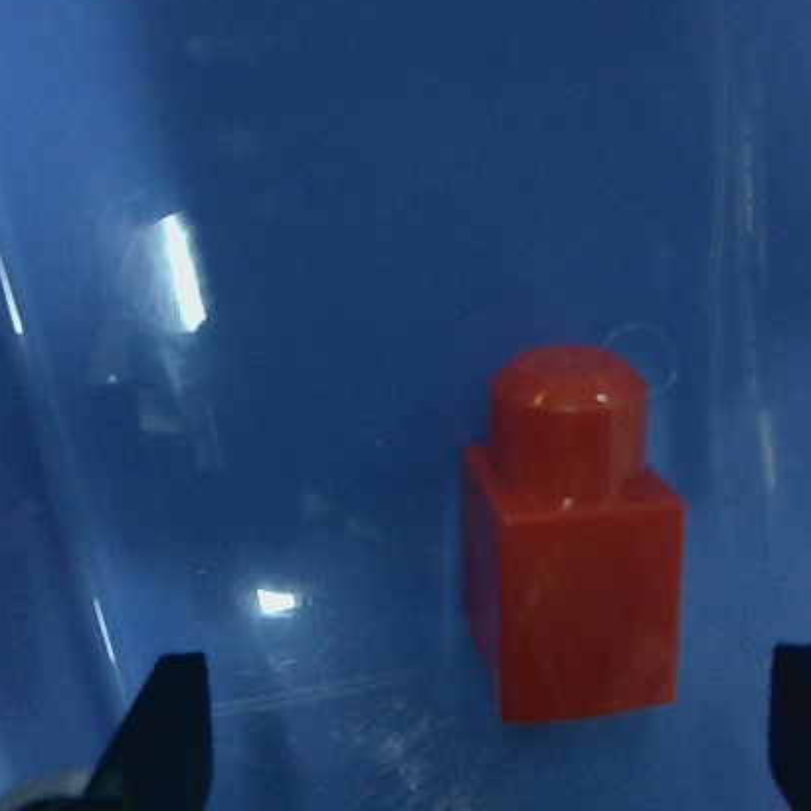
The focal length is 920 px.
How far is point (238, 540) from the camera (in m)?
0.17
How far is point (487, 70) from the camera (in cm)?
15.4
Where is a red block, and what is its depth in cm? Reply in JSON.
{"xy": [576, 544], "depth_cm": 14.8}
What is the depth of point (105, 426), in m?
0.16
